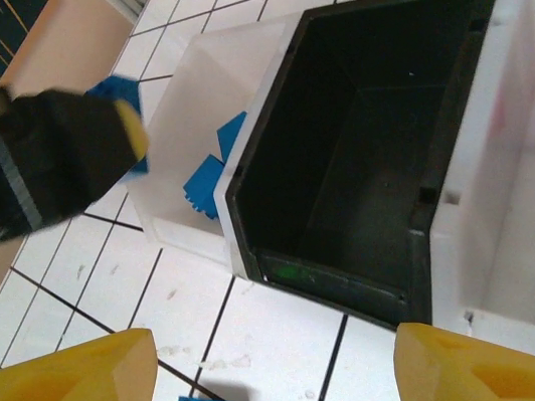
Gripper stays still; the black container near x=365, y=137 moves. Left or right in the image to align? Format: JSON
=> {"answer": "left"}
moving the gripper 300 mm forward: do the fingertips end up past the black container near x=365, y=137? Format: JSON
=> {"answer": true}
